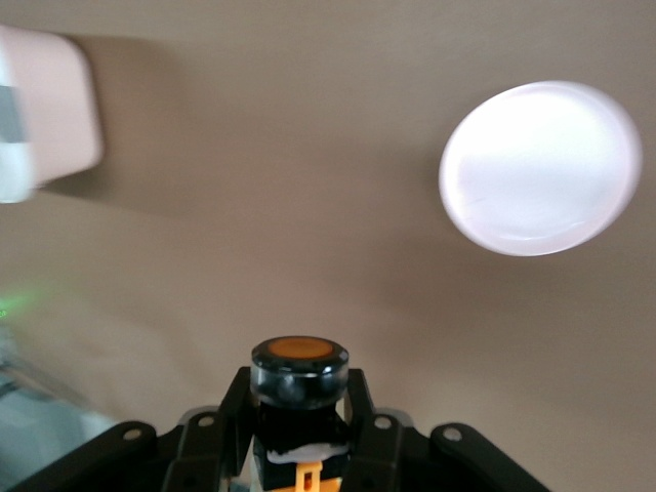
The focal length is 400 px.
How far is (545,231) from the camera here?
0.453m

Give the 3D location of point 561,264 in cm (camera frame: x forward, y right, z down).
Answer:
(46.2, 27.1, 2.0)

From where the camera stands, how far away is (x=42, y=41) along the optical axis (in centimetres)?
52.6

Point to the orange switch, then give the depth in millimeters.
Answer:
(299, 395), 123 millimeters

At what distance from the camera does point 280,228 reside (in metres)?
0.574

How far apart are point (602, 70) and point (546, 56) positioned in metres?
0.053

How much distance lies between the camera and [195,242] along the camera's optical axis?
637 millimetres

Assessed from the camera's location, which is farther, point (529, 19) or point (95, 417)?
point (95, 417)

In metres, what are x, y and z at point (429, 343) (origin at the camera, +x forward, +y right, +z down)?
(0.560, 0.141, 0.136)

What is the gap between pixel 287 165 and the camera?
0.535 metres

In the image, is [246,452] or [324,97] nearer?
[246,452]

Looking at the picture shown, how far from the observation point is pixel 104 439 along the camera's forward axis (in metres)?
0.109

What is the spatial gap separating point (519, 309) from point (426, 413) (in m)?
0.226

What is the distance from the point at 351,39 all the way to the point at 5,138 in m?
0.448

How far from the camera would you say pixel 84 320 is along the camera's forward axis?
0.813 metres

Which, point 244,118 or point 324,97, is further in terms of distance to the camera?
point 244,118

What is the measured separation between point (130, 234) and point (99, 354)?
1.089 feet

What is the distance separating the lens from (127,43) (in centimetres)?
55.0
